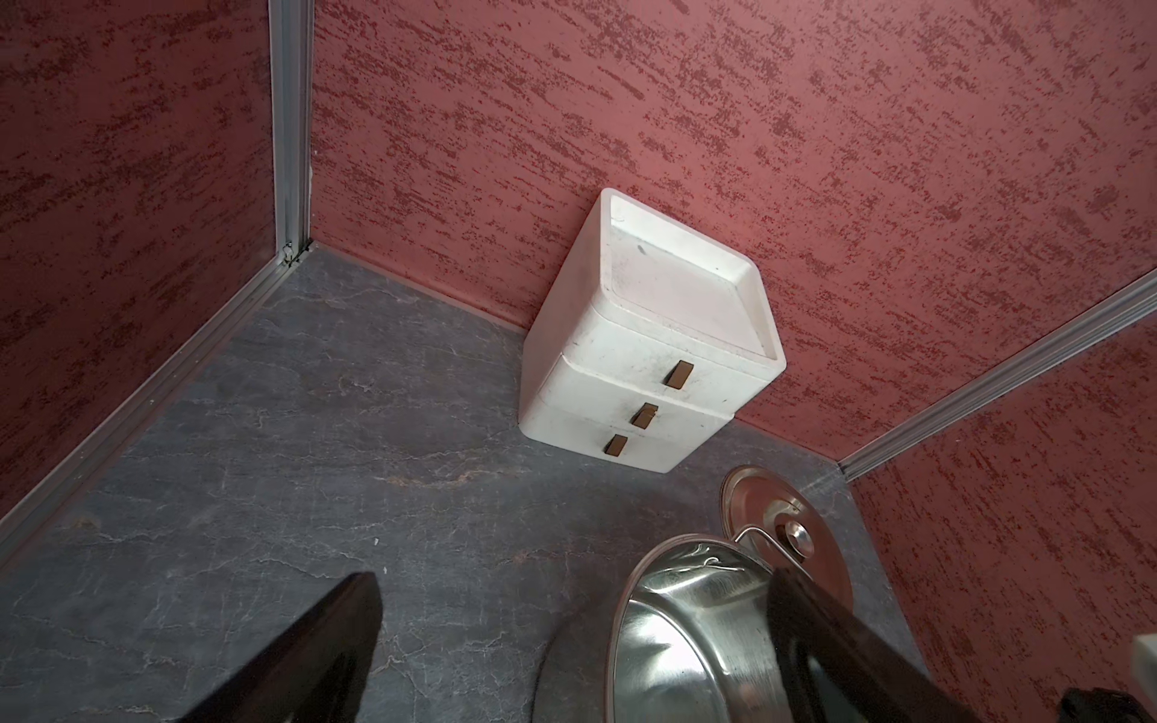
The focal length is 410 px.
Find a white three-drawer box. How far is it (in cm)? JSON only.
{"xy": [652, 350], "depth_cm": 46.8}
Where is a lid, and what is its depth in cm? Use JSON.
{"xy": [761, 500], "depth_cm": 71.0}
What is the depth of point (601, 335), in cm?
45.2
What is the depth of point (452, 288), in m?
0.691
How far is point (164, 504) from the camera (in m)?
0.362
